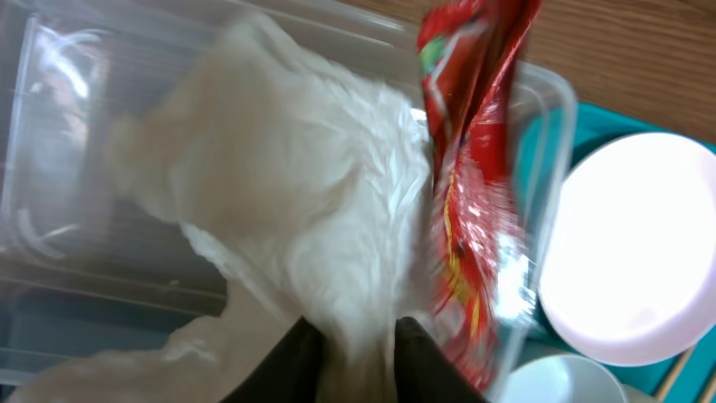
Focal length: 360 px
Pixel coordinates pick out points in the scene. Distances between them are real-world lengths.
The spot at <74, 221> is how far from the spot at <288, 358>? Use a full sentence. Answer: The actual distance between the spot at <288, 358> and the spot at <74, 221> is close to 24.9 centimeters.
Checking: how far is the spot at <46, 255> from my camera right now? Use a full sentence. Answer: The picture puts the spot at <46, 255> at a depth of 24.1 centimeters.
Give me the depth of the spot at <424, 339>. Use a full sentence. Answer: Seen from the camera, the spot at <424, 339> lies at a depth of 7.7 centimeters.
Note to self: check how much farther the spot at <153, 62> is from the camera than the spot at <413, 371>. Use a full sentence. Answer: Compared with the spot at <413, 371>, the spot at <153, 62> is farther from the lens by 16.8 centimeters.
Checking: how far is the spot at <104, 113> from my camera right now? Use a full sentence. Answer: The estimated depth of the spot at <104, 113> from the camera is 23.6 centimeters.
